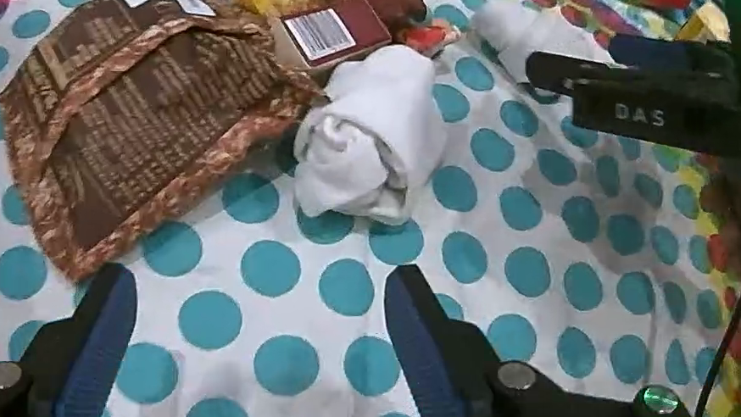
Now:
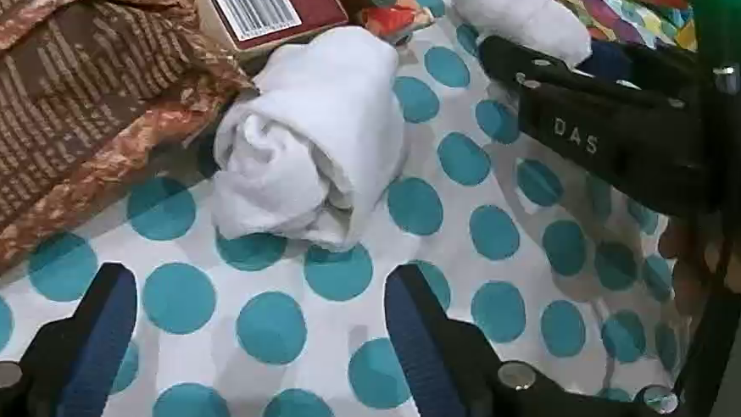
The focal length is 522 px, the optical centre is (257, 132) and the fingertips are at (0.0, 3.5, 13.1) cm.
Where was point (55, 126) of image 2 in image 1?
[172, 131]
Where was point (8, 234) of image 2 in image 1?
[133, 220]
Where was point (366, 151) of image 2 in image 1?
[415, 142]
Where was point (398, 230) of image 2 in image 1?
[441, 207]
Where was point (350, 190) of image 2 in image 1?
[405, 172]
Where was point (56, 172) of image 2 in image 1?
[174, 167]
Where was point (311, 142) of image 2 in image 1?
[374, 135]
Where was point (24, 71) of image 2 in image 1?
[143, 88]
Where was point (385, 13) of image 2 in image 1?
[421, 32]
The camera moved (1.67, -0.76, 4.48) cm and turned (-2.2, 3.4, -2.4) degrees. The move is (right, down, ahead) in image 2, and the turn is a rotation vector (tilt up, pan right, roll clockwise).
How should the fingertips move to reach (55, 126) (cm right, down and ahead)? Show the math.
Same point in image 1: (172, 131)
Lens distortion: too large to triangulate
Depth by eye ≈ 14.7 cm
Right of the camera ≈ -6.0 cm
Down from the camera ≈ -0.2 cm
Offset = (right, down, depth) - fingertips = (-6.0, -0.2, 14.7) - (0.0, 3.5, 13.1) = (-6.0, -3.7, 1.6) cm
Between the fingers? no
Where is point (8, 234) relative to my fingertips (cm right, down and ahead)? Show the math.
Same point in image 1: (133, 220)
Lens distortion: too large to triangulate
Depth by eye ≈ 14.3 cm
Right of the camera ≈ -7.5 cm
Down from the camera ≈ 3.1 cm
Offset = (right, down, depth) - fingertips = (-7.5, 3.1, 14.3) - (0.0, 3.5, 13.1) = (-7.5, -0.4, 1.2) cm
Between the fingers? no
